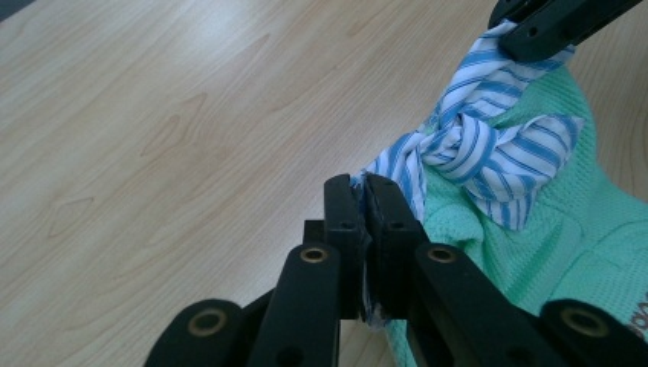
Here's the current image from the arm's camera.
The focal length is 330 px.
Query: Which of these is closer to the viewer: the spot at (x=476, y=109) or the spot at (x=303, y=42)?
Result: Depth-wise, of the spot at (x=476, y=109) and the spot at (x=303, y=42), the nearer is the spot at (x=476, y=109).
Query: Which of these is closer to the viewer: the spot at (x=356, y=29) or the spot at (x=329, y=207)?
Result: Depth-wise, of the spot at (x=356, y=29) and the spot at (x=329, y=207), the nearer is the spot at (x=329, y=207).
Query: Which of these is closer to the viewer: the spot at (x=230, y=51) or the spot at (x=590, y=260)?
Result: Depth-wise, of the spot at (x=230, y=51) and the spot at (x=590, y=260), the nearer is the spot at (x=590, y=260).
